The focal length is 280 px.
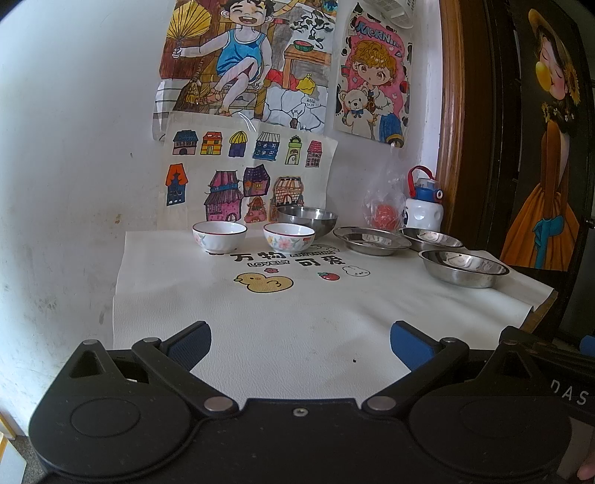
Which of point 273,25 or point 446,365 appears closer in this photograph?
point 446,365

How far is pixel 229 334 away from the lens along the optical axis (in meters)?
0.232

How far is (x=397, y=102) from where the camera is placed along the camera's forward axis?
2.181ft

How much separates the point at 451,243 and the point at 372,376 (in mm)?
511

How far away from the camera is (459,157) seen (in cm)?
65.6

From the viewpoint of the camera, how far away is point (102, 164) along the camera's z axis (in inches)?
15.74

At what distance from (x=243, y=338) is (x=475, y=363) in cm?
19.1

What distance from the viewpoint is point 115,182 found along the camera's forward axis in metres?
0.423

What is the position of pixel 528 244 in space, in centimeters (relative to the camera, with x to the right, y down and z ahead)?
(91.9, -5.1, 83.7)

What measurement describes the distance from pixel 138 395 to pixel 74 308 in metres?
0.593

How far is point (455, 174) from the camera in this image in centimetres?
67.2

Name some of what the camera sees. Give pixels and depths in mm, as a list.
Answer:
- drawing-covered wall [74, 148]: 360 mm

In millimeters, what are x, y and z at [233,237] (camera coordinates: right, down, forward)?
(-100, -29, 408)

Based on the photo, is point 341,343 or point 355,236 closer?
point 341,343

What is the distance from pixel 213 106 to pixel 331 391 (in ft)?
1.695

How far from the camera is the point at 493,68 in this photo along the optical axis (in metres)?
0.621

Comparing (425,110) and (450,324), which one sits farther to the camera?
(425,110)

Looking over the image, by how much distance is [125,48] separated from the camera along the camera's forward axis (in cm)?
33.3
